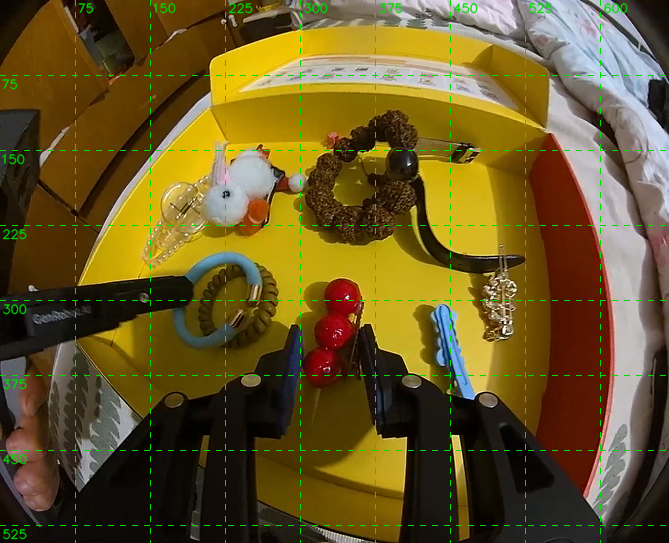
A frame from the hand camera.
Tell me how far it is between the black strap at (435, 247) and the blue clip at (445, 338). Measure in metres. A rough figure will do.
0.05 meters

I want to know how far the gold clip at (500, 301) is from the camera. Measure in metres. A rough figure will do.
0.12 meters

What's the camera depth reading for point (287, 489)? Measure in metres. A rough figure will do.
0.08 meters

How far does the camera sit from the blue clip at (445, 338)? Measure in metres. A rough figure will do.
0.11 meters

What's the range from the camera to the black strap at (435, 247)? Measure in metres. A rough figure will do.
0.13 meters

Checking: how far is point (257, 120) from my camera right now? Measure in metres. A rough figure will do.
0.22 meters

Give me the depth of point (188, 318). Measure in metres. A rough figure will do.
0.16 meters

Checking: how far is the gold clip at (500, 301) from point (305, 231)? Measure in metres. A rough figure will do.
0.13 meters

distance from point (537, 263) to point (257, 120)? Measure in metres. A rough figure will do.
0.27 meters

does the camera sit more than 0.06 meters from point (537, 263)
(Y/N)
Y

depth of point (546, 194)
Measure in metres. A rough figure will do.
0.14 meters

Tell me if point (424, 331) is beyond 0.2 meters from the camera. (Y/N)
N

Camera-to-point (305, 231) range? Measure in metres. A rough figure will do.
0.17 meters

